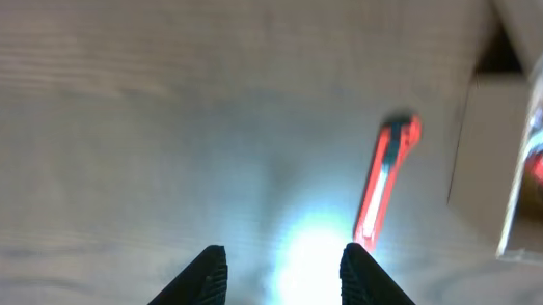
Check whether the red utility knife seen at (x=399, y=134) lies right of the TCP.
Yes.

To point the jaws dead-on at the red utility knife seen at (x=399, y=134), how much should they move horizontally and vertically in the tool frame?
0.12m right / 0.07m down.

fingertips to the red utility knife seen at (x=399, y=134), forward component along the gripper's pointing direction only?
Approx. 0.24m.

